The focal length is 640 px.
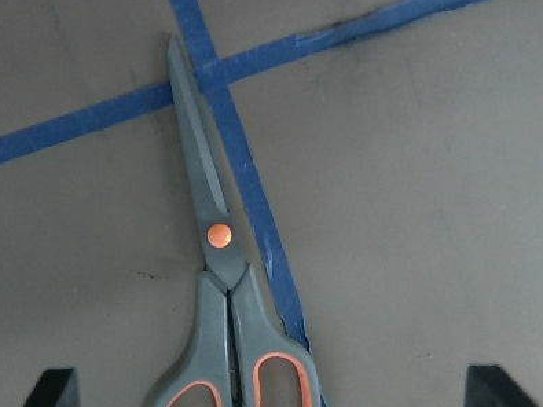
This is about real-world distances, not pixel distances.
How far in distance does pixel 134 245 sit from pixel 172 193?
0.093 feet

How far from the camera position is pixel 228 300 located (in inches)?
11.15

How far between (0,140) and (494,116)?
0.210 metres

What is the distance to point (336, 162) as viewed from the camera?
0.281m

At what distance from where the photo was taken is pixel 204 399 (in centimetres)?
28.9

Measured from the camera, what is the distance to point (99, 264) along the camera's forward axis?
274 millimetres

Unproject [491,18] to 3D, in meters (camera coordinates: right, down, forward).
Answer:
(0.092, -0.078, 0.280)

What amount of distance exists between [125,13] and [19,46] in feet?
0.147

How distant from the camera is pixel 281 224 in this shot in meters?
0.282

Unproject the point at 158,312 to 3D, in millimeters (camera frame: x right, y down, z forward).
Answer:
(-50, 48, 281)

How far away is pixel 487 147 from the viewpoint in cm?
28.9

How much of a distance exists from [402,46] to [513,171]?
0.075 m

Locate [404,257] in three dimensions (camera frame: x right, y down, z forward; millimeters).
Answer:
(60, 24, 293)

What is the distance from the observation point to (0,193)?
0.862 ft

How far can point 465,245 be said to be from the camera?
29.6 centimetres

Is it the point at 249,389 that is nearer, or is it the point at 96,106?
the point at 96,106

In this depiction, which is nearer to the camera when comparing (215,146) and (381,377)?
(215,146)

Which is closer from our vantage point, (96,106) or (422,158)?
(96,106)

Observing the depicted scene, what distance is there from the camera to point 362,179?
284mm

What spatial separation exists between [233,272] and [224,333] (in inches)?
1.05

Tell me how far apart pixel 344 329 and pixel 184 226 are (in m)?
0.087
